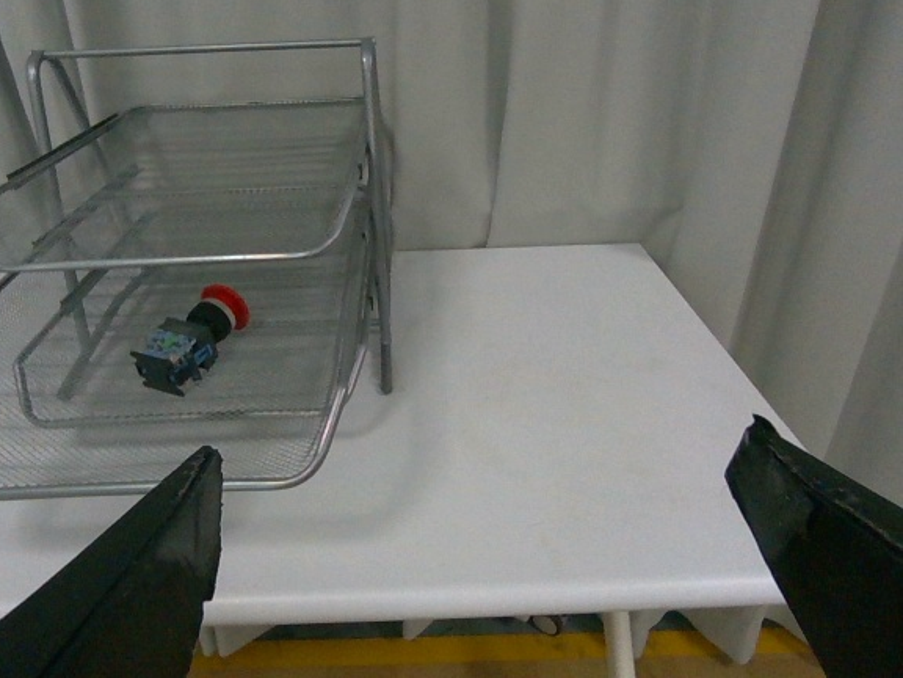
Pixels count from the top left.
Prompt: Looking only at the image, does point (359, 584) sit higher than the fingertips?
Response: No.

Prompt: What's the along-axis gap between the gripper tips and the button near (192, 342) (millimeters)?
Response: 349mm.

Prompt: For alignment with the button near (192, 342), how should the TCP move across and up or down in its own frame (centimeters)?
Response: 18.0cm left / 20.8cm down.

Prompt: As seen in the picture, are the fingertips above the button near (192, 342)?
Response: No.

